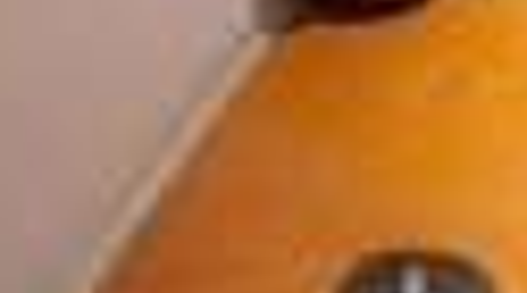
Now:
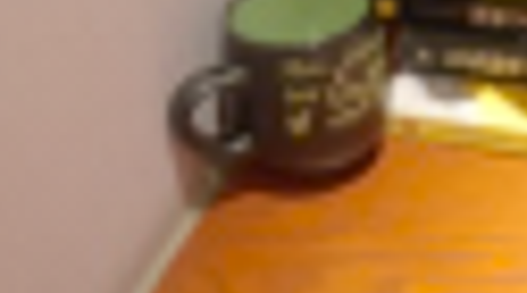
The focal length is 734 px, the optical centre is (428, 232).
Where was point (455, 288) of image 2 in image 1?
[522, 78]
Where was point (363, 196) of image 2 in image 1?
[424, 21]
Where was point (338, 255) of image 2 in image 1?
[408, 60]
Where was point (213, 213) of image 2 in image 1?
[282, 39]
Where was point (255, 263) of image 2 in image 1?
[329, 70]
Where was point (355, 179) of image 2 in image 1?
[414, 11]
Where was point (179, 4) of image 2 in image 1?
out of view
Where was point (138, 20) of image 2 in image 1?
out of view
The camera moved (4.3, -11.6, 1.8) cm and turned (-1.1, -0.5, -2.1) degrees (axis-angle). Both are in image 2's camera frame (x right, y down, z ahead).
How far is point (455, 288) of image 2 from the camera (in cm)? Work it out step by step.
Match in image 1: (522, 78)
Lens distortion: small
Without the rotation = (522, 78) rotated by (1.1, 0.5, 2.1) degrees = (535, 67)
Parallax in y = 67 − 288 = -221 px
Pixels from centre = 67 − 232 = -165 px
Depth = (focal length × move down − pixels from centre × move ahead) ÷ parallax = (734 × (-11.6) − (-165) × 1.8) ÷ (-221) = (-8514.4 − (-297)) ÷ (-221) = -8217.4 ÷ (-221) = 37.2 cm
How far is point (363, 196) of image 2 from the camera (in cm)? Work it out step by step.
Match in image 1: (424, 21)
Lens distortion: too large to triangulate
Depth ≈ 41.5 cm
